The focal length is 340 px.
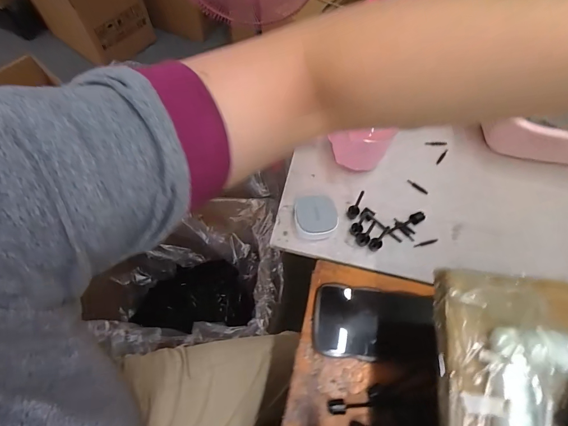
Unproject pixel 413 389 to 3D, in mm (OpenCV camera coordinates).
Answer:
(134, 182, 347)

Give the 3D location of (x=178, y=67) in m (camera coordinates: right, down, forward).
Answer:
(-0.052, -0.072, 0.166)

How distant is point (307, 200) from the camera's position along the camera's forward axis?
1.424ft

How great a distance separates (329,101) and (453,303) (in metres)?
0.19

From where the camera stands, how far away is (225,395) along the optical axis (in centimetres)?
49.4

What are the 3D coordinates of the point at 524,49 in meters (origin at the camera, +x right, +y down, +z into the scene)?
(0.101, -0.069, 0.142)

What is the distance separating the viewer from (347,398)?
35.6 centimetres

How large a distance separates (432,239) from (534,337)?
0.696 feet

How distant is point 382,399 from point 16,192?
0.36 metres

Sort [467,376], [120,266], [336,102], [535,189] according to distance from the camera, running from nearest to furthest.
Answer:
1. [336,102]
2. [467,376]
3. [535,189]
4. [120,266]

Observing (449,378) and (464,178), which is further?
(464,178)

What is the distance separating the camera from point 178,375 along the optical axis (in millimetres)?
500

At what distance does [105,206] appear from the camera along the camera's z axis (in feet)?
0.49

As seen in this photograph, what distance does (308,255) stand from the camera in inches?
17.12

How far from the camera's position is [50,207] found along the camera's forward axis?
0.451 feet

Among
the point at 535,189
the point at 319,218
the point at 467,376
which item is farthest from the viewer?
the point at 535,189

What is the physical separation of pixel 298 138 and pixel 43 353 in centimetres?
17.4

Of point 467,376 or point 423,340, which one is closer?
point 467,376

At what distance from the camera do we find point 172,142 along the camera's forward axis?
0.496ft

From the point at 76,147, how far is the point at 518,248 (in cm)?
50.3

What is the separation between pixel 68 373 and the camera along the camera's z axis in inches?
7.50

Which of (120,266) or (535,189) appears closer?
(535,189)

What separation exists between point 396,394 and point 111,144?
1.164ft
